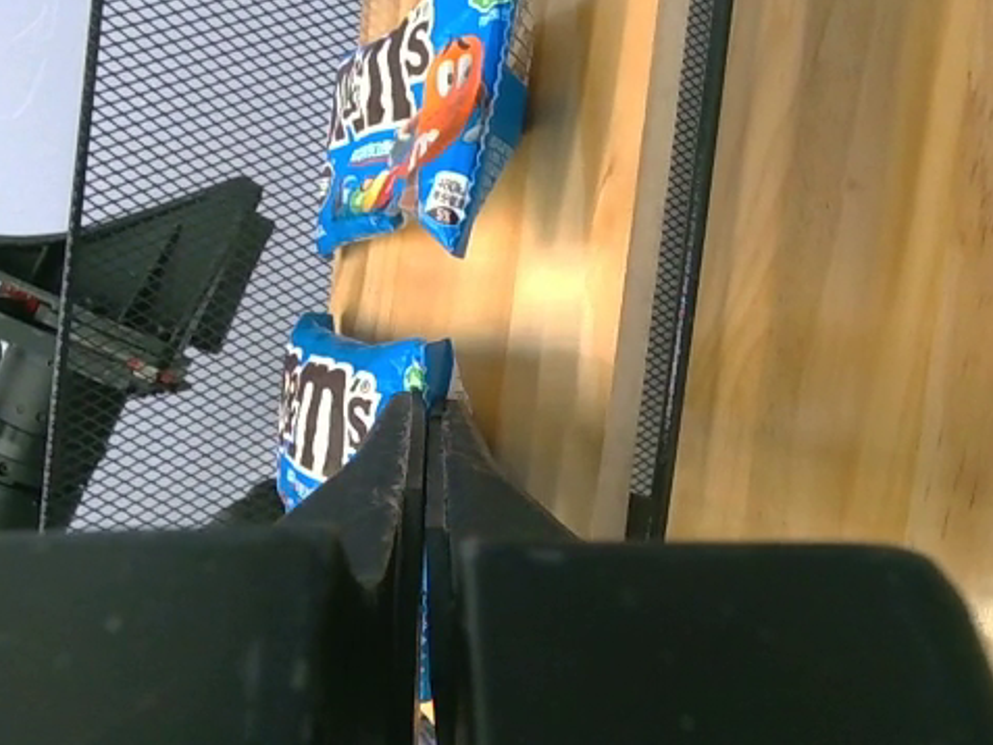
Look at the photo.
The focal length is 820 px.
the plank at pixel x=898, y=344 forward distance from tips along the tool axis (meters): 0.08
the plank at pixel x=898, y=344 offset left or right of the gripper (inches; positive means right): 6
